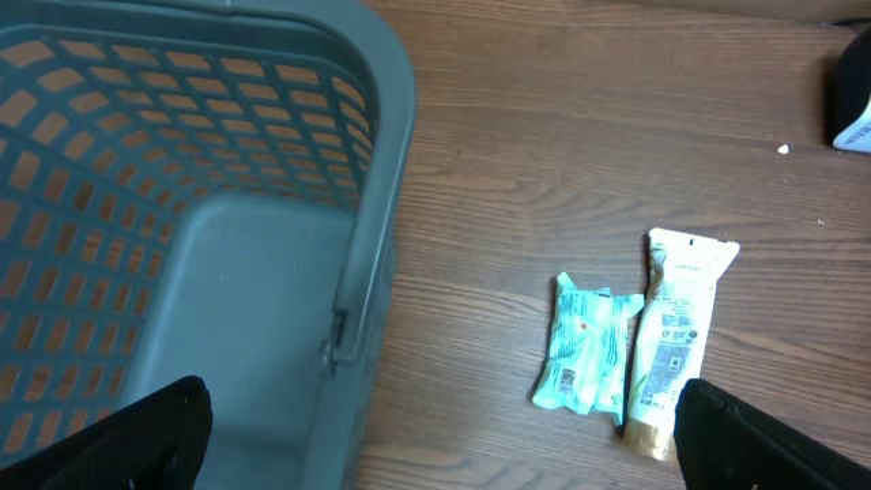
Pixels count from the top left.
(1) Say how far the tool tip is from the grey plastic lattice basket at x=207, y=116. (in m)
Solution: 0.305 m.
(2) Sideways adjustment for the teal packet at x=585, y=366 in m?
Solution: 0.135 m right.
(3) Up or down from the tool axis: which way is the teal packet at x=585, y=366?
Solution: Down.
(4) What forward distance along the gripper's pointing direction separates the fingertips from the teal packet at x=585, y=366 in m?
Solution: 0.241 m.
